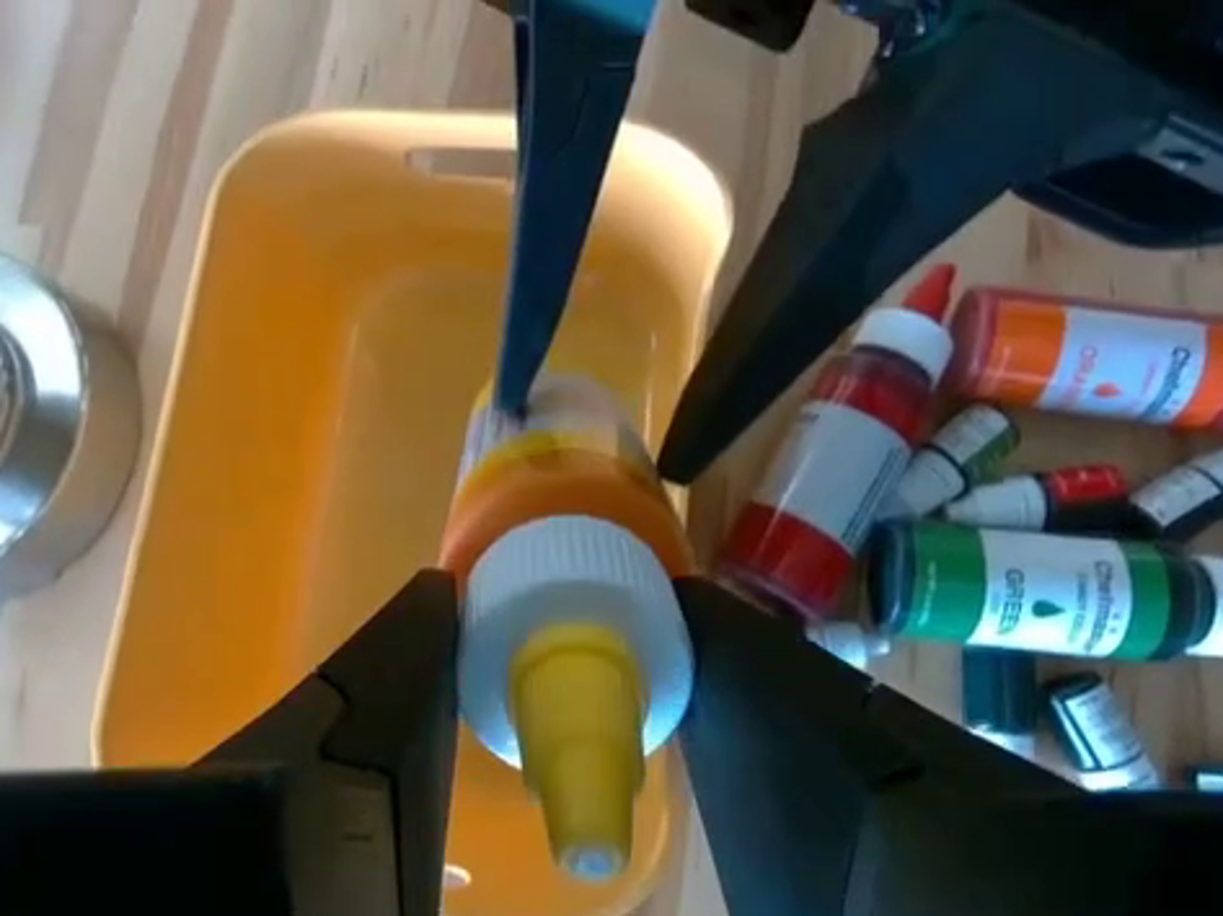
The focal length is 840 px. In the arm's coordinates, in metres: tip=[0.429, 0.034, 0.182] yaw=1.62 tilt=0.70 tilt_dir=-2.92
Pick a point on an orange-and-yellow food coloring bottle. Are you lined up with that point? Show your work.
Orange-and-yellow food coloring bottle: at (562, 560)
Going straight down, the gripper lands at: (590, 619)
Offset right in the image ≈ -0.002 m
Offset up in the image ≈ 0.004 m
Image right, in the arm's axes = (cos(yaw), sin(yaw)) = (cos(1.62), sin(1.62)) = (-0.049, 0.999)
Image up, in the arm's axes = (-sin(yaw), cos(yaw)) = (-0.999, -0.049)
Move = offset right × image right + offset up × image up = -0.002 × (-0.049, 0.999) + 0.004 × (-0.999, -0.049) = (-0.004, -0.002) m
Goal = tip + move = (0.429, 0.034) + (-0.004, -0.002) = (0.425, 0.032) m
Distance to move = √((-0.004)² + (-0.002)²) = 0.004 m
Lined up (within 0.02 m)? 0.004 < 0.02, so yes
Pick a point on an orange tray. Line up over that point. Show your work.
Orange tray: at (288, 443)
Going straight down, the gripper lands at: (590, 619)
Offset right in the image ≈ -0.112 m
Offset up in the image ≈ 0.088 m
Image right, in the arm's axes = (cos(yaw), sin(yaw)) = (cos(1.62), sin(1.62)) = (-0.049, 0.999)
Image up, in the arm's axes = (-sin(yaw), cos(yaw)) = (-0.999, -0.049)
Move = offset right × image right + offset up × image up = -0.112 × (-0.049, 0.999) + 0.088 × (-0.999, -0.049) = (-0.082, -0.116) m
Goal = tip + move = (0.429, 0.034) + (-0.082, -0.116) = (0.347, -0.082) m
Distance to move = √((-0.082)² + (-0.116)²) = 0.142 m
Lined up before moving (within 0.02 m)? 0.142 ≥ 0.02, so no
